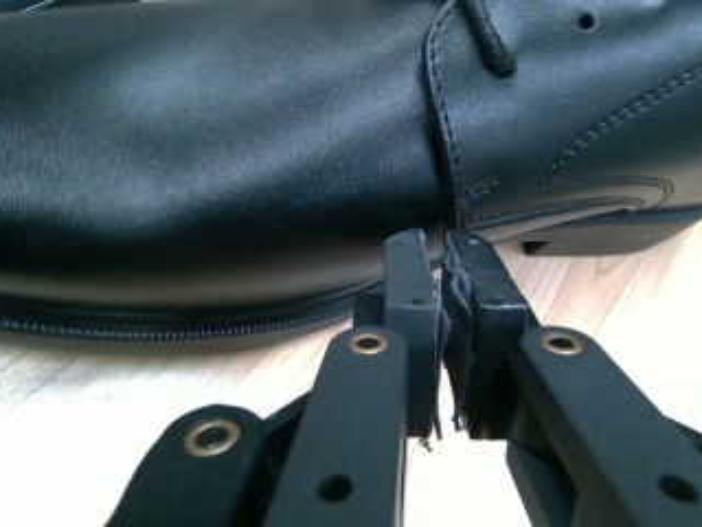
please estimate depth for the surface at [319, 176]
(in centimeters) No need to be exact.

Looks like 10 centimeters.

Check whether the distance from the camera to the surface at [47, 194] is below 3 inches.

No.

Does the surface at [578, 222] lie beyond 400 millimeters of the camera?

No.

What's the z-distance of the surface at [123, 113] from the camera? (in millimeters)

96 millimeters, roughly.

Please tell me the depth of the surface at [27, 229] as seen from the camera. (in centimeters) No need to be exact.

The surface at [27, 229] sits about 9 centimeters away.

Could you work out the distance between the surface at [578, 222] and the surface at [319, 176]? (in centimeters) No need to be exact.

~10 centimeters

